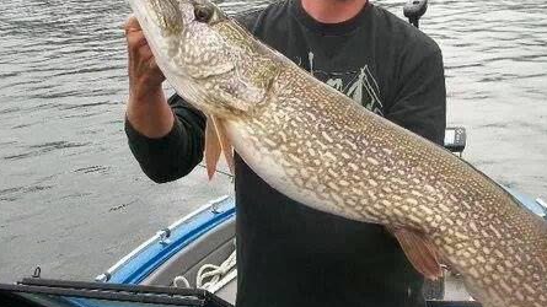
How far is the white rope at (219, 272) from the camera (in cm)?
494.9
